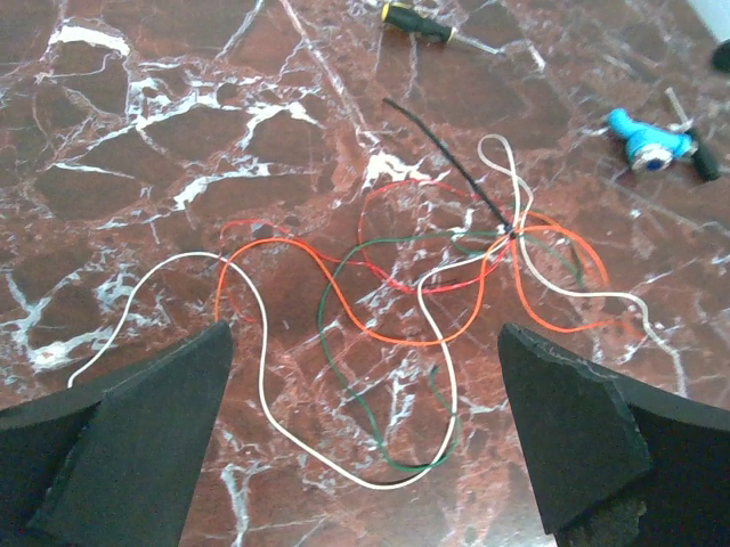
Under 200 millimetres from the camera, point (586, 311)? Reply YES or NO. NO
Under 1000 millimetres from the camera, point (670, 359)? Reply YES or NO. YES
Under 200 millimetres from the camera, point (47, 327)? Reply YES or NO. NO
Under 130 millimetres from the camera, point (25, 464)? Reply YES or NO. YES
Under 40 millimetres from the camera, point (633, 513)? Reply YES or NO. NO
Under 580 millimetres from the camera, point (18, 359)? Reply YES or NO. YES
